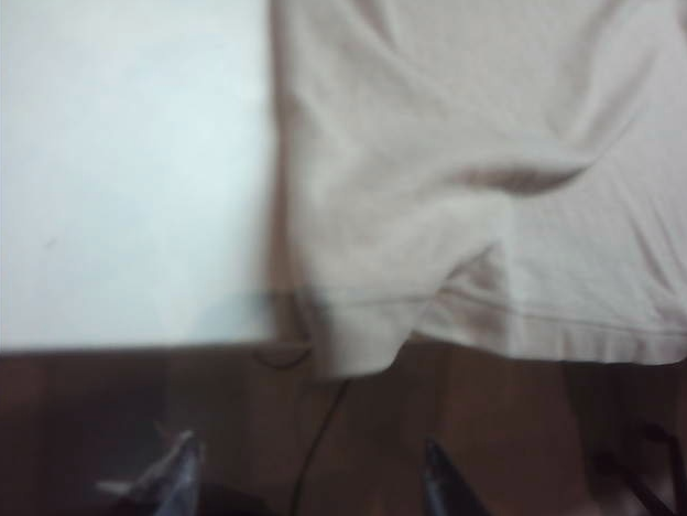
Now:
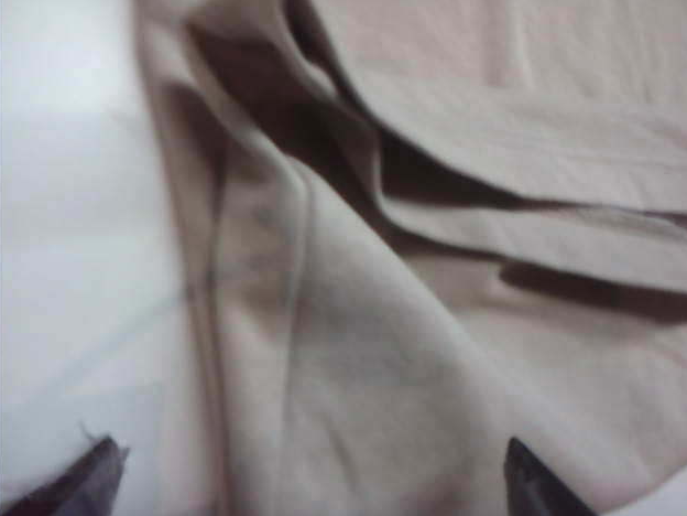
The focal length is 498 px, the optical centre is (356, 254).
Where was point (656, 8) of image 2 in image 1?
out of view
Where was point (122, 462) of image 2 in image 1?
on the gripper
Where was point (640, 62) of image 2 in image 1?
out of view
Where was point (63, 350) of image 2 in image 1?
out of view
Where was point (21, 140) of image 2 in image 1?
out of view
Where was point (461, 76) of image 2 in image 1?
out of view
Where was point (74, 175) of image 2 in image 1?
out of view
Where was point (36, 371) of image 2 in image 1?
out of view
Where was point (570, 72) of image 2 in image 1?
out of view
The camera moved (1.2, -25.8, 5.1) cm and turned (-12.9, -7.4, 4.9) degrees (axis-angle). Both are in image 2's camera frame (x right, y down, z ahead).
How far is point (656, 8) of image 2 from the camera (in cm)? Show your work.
In image 1: out of view, so can't triangulate
Depth by eye ≈ 22.8 cm
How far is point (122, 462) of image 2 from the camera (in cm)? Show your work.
In image 1: it moves with the camera, so can't triangulate
Depth by eye ≈ 9.0 cm
